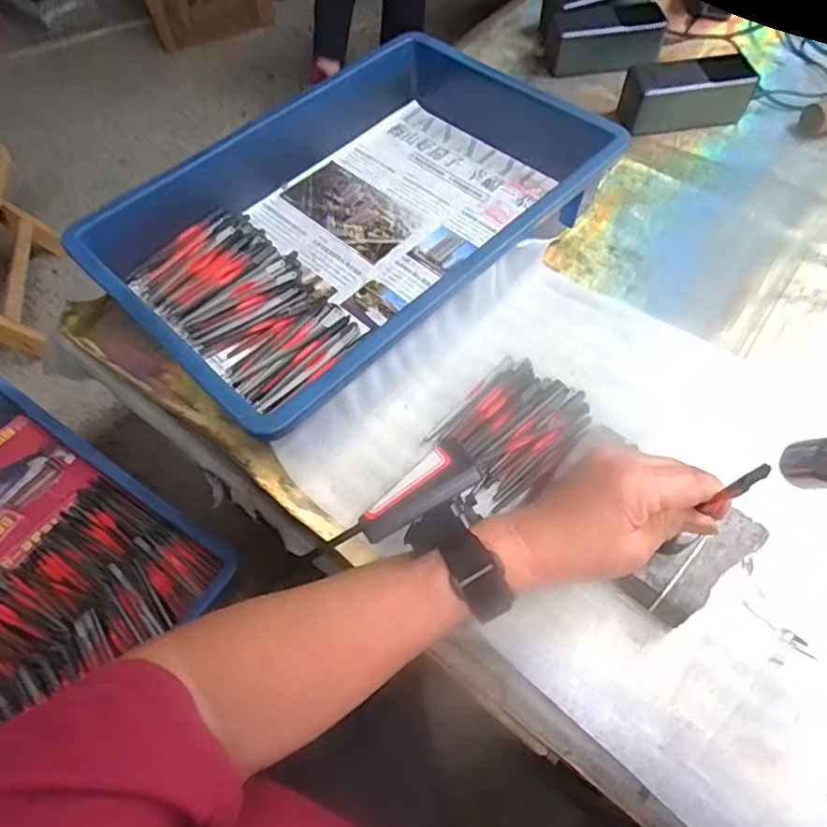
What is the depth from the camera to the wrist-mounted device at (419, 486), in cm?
30.2
